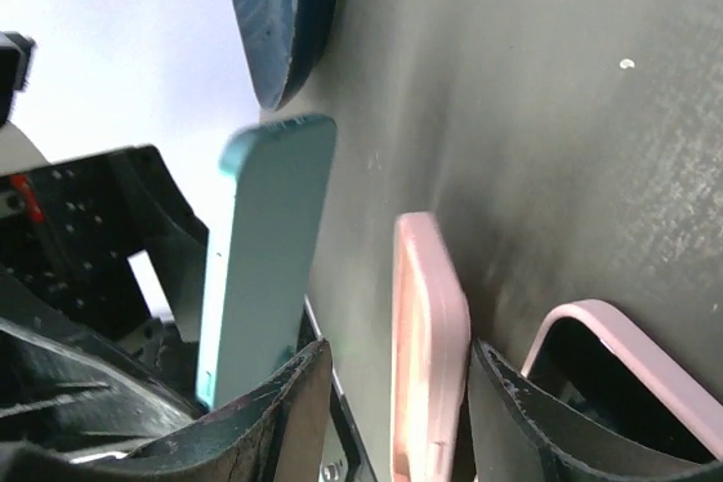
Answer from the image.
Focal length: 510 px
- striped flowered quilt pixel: Not in the image.
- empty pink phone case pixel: (432, 356)
